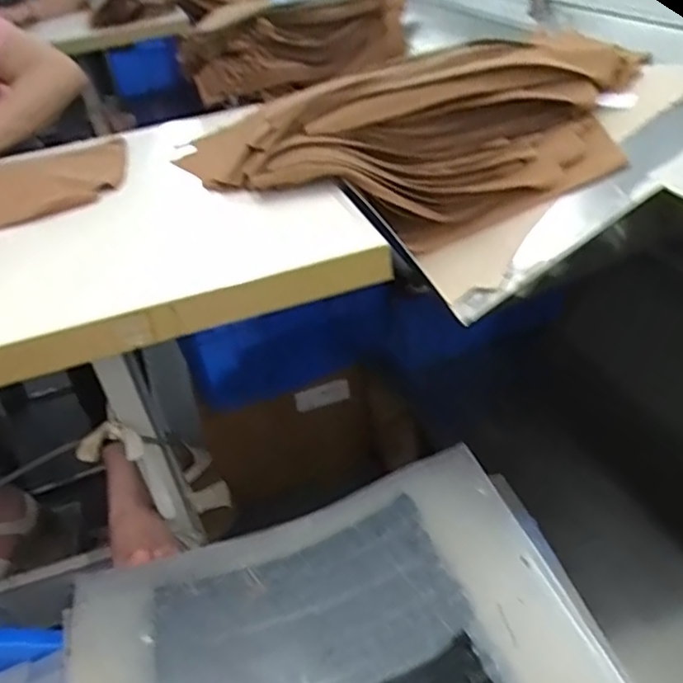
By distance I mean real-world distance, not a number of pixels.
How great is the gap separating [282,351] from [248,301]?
54.7 cm

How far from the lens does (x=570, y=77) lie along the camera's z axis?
0.740 meters

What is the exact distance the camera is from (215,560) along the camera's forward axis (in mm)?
716

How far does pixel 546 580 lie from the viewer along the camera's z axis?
58.3cm

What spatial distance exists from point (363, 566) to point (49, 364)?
37.5cm

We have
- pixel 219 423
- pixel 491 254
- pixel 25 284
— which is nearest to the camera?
pixel 491 254

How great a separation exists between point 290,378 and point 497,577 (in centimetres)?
63.8

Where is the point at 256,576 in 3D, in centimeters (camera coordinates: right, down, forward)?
(-9.2, 25.6, 70.0)

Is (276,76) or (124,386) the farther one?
(276,76)

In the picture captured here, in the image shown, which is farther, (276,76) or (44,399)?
(44,399)

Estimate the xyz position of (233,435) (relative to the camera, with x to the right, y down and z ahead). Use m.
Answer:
(-0.205, 0.179, 1.215)

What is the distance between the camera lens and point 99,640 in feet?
2.070

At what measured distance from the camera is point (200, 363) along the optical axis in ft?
3.469

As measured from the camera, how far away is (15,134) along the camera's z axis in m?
1.104

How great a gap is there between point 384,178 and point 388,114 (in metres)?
0.084

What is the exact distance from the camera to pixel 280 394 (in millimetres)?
1198

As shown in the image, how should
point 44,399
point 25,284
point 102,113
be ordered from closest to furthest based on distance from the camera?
point 25,284, point 44,399, point 102,113

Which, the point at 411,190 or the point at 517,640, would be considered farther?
the point at 411,190

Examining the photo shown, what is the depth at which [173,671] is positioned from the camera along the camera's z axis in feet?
2.013

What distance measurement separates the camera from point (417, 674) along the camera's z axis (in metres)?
0.577

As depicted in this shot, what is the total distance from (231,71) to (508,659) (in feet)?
2.962

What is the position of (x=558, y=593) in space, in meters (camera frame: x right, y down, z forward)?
(0.192, 0.224, 0.571)

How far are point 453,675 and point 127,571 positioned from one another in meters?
0.375
